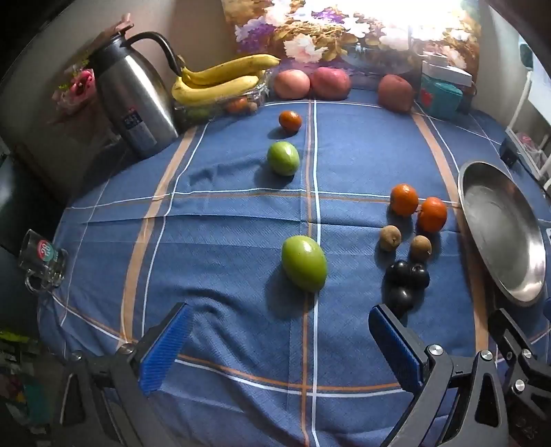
With x increasing rightward in the image, would sorting the list [the small orange located at (404, 199), the green apple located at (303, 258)] by descending x leave it unchanged?
[A] yes [B] no
A
If you swept your gaze across the photo from one side edge to the other, which edge, right or left, should you start from to reach the small tan fruit located at (391, 236) as early as possible?
[A] right [B] left
A
If the small orange located at (404, 199) were pushed directly away from the green apple, would it move to the left or right in the image?
[A] right [B] left
A
